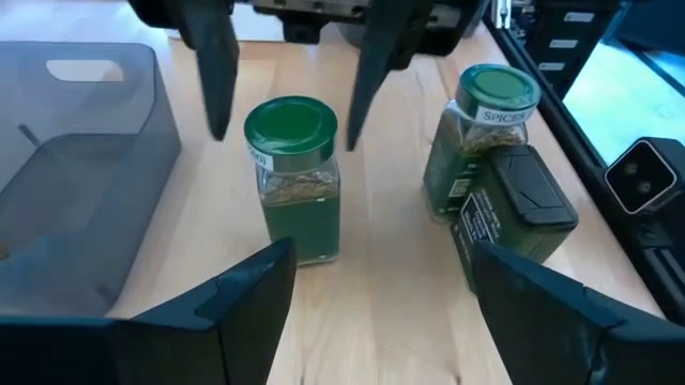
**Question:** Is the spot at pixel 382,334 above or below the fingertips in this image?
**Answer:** Below.

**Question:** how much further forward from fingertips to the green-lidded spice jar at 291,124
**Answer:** 72mm.

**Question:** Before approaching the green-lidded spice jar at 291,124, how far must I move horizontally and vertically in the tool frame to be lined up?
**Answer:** Left 36mm, then up 31mm.

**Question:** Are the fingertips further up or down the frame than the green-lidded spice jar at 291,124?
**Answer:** Down.

